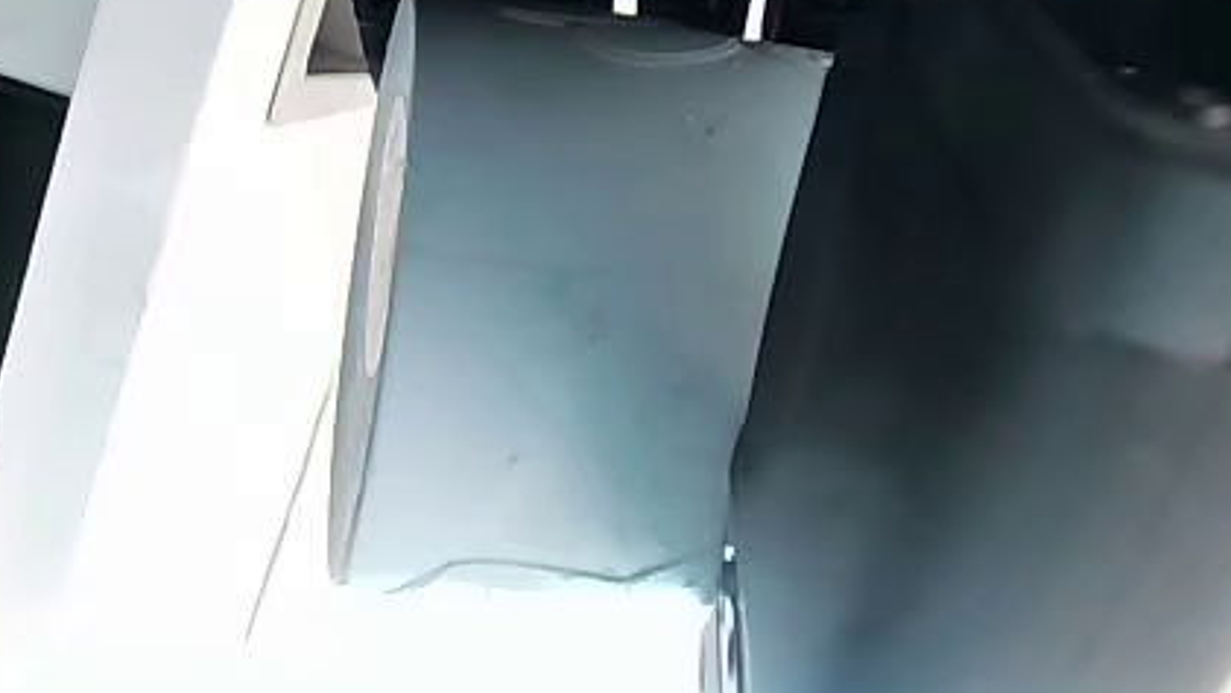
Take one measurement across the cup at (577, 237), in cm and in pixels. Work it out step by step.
Actual span ≈ 6.0 cm
Endpoints: (524, 571), (612, 20)
Span in pixels = √((612 − 524)² + (571 − 20)²) = 558 px
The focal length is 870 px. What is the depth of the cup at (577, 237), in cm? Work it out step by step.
Distance = focal length × actual span / span in pixels = 870 × 6.0 / 558 = 9.4 cm
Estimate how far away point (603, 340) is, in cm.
8.6
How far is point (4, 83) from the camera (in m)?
0.318
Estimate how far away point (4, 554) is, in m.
0.315
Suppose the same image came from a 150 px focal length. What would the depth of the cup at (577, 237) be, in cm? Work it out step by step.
Distance = focal length × actual span / span in pixels = 150 × 6.0 / 558 = 1.6 cm
